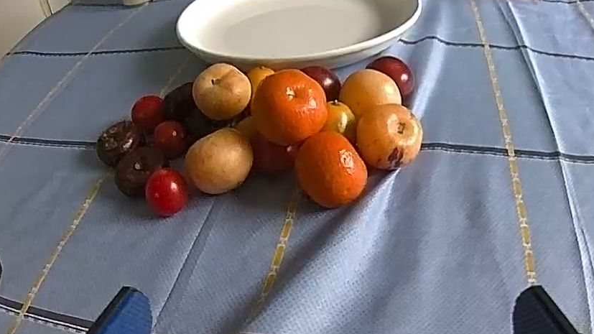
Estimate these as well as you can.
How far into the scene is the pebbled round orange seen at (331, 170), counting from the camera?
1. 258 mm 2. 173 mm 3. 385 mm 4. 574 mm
1. 258 mm
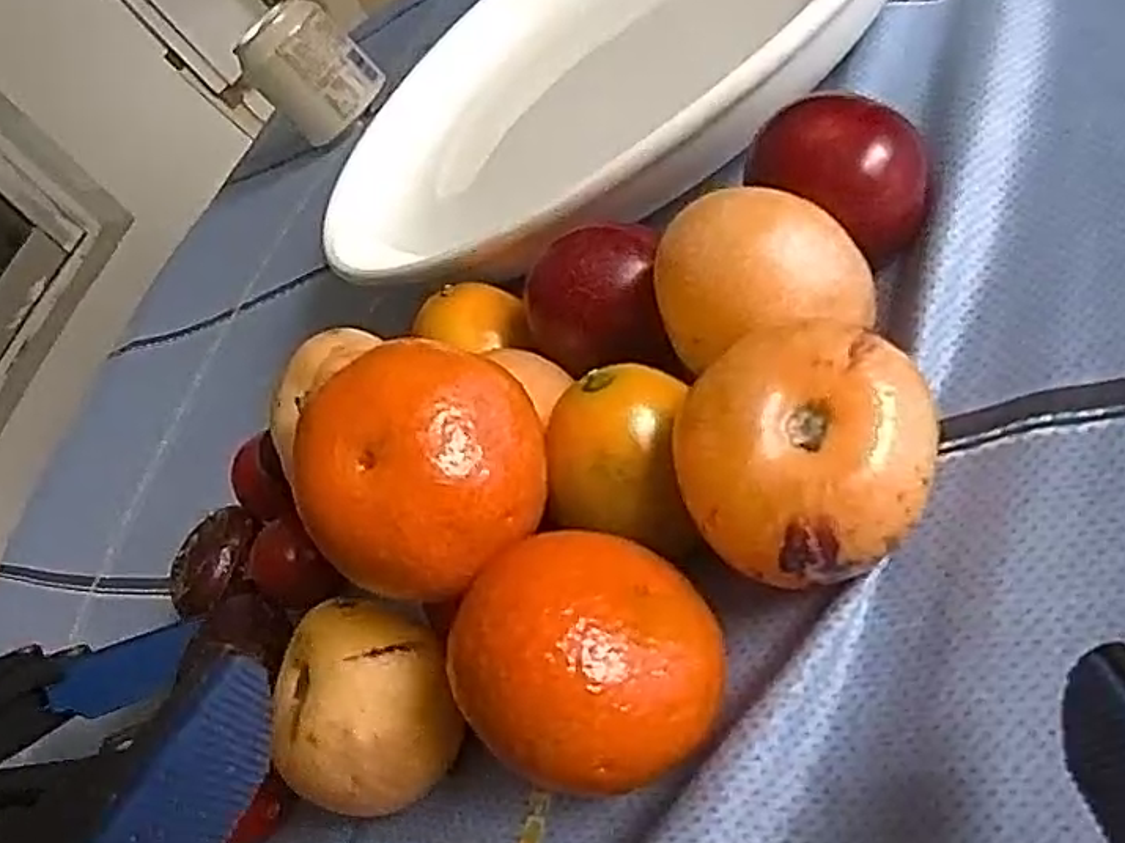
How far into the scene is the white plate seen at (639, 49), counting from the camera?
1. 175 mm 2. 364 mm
2. 364 mm
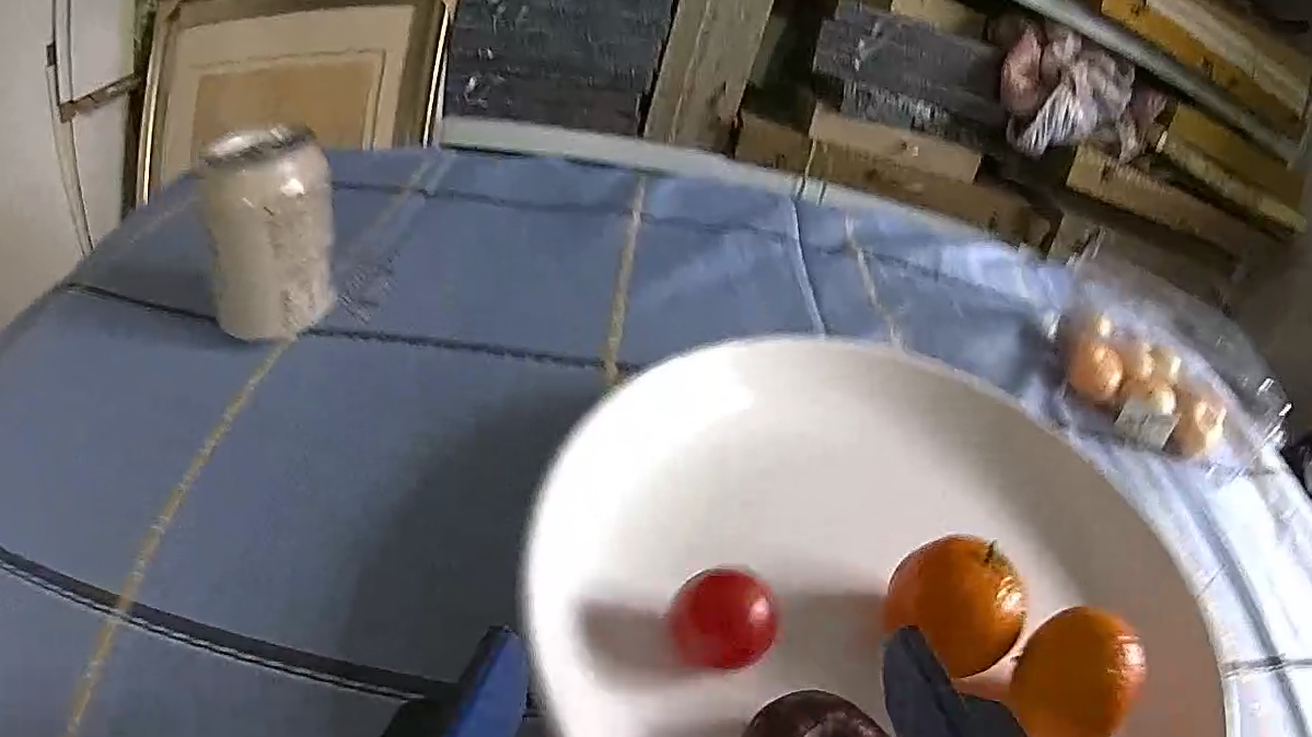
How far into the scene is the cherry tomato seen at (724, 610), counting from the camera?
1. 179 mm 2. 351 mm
1. 179 mm
